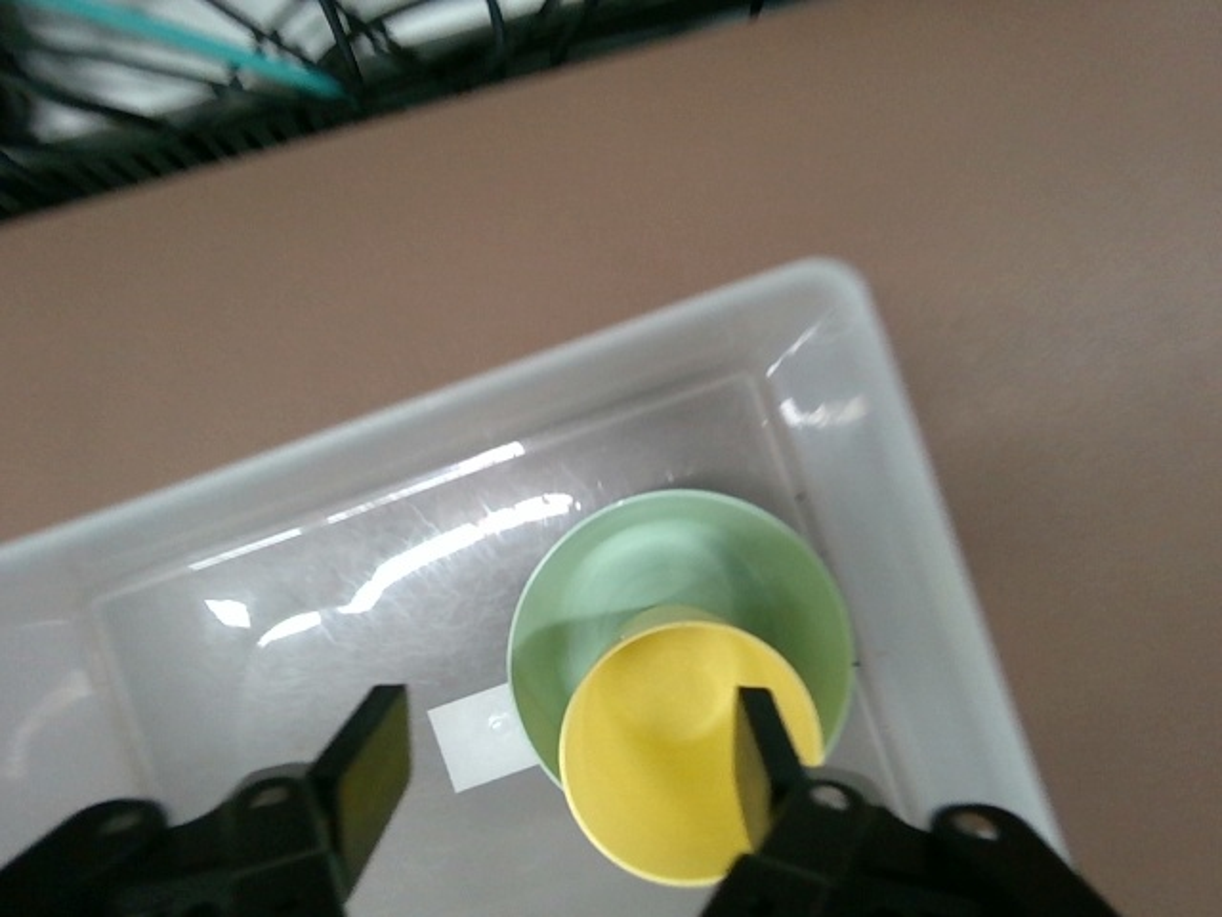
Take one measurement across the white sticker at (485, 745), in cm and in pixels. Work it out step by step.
Physical size ≈ 3.6 cm
Opposite edges: (467, 696), (497, 778)
Apparent size = √((497 - 467)² + (778 - 696)²) = 87 px
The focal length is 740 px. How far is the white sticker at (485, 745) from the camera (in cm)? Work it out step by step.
Distance = focal length × physical size / apparent size = 740 × 3.6 / 87 = 30.6 cm
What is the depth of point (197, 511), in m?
0.229
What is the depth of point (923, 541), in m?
0.215
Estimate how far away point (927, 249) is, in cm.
30.3
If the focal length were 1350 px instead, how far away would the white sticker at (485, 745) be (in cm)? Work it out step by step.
Distance = focal length × physical size / apparent size = 1350 × 3.6 / 87 = 55.9 cm
